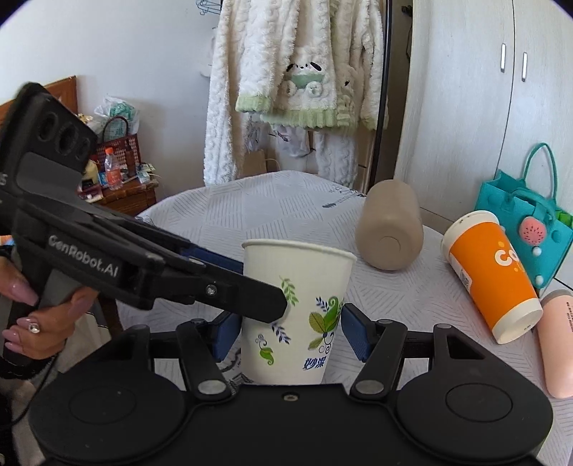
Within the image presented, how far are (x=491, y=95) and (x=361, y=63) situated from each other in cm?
44.2

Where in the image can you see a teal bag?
(530, 212)

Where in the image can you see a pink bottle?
[559, 344]

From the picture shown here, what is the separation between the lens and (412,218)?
248 millimetres

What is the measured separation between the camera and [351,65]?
0.698 metres

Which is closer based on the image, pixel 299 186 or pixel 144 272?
pixel 144 272

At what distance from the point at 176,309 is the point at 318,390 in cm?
20.3

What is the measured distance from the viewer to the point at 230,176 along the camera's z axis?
963 millimetres

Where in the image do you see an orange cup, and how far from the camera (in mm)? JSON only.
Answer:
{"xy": [494, 272], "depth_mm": 203}

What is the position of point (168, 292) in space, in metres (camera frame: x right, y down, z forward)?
(-0.044, 0.015, 0.089)

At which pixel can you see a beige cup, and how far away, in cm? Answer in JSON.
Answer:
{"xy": [390, 229], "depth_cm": 25.0}

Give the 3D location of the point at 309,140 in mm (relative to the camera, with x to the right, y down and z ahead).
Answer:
(103, -549, 1255)

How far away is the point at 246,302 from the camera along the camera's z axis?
109 millimetres

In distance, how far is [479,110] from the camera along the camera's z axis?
569mm

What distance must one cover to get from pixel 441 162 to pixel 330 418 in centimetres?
91.1

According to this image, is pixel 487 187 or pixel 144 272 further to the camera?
pixel 487 187

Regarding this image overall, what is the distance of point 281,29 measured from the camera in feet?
1.668

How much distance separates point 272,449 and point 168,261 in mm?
78

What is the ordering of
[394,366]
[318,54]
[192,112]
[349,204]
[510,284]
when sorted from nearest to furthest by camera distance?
[394,366] < [510,284] < [349,204] < [318,54] < [192,112]

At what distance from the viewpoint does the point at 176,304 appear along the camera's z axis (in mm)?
229

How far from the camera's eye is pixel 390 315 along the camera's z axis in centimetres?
23.2
